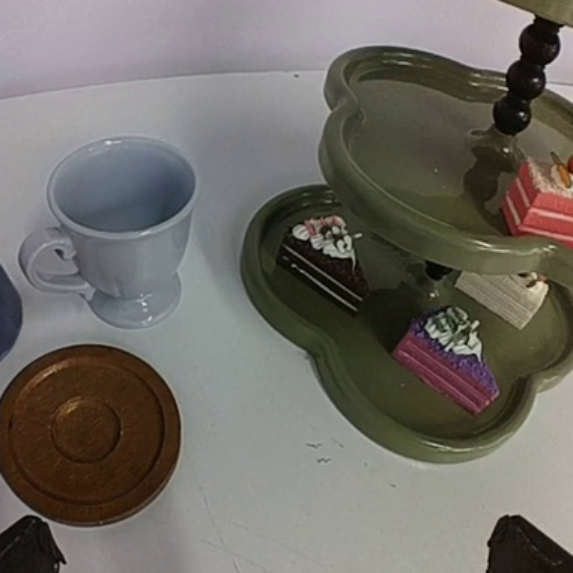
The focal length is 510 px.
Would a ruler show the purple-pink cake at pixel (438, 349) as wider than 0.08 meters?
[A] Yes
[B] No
[B]

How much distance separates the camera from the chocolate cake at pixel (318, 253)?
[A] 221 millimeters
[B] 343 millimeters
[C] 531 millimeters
[B]

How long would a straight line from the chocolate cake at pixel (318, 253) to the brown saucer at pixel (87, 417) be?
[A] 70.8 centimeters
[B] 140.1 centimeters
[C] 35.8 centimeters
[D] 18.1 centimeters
[D]

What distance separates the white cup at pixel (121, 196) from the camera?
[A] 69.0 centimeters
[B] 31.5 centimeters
[B]

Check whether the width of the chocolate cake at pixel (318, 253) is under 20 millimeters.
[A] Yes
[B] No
[B]

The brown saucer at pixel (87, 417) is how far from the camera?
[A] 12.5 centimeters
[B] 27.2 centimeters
[B]

